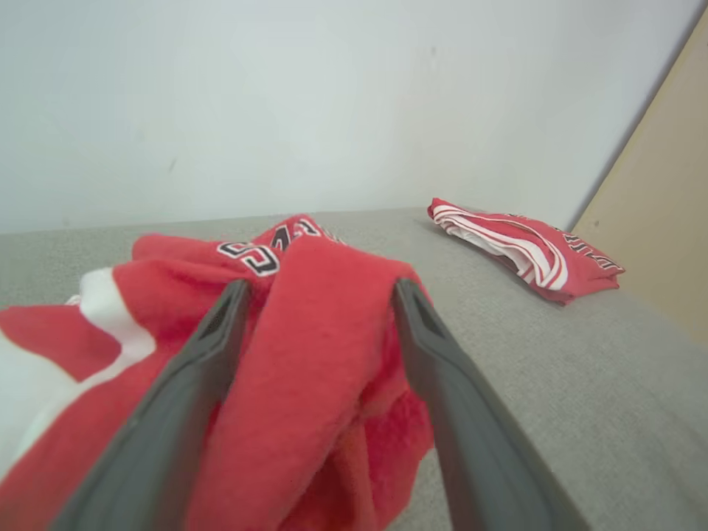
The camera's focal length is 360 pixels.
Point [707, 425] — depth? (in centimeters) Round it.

29

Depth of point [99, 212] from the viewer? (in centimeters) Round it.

41

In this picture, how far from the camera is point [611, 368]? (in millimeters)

306

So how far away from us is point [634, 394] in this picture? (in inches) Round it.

11

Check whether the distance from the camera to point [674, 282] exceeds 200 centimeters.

No

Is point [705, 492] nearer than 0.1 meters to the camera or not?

No

